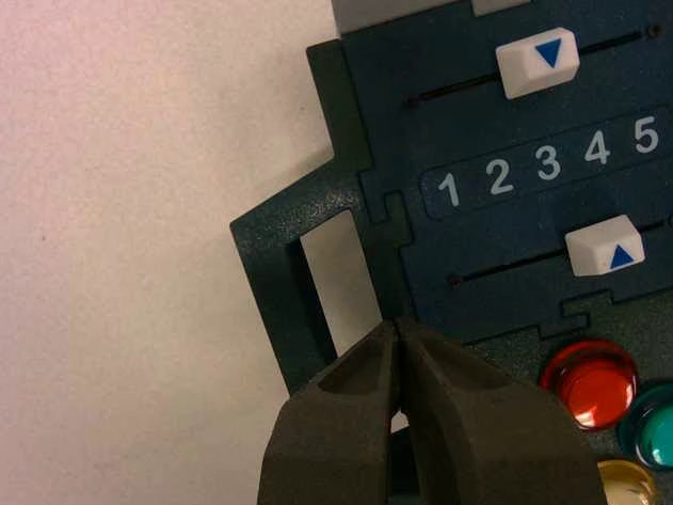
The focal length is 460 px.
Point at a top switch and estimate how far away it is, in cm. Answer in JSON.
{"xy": [538, 59], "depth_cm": 11.7}
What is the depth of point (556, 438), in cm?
7.2
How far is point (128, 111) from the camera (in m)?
0.212
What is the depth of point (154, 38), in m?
0.204
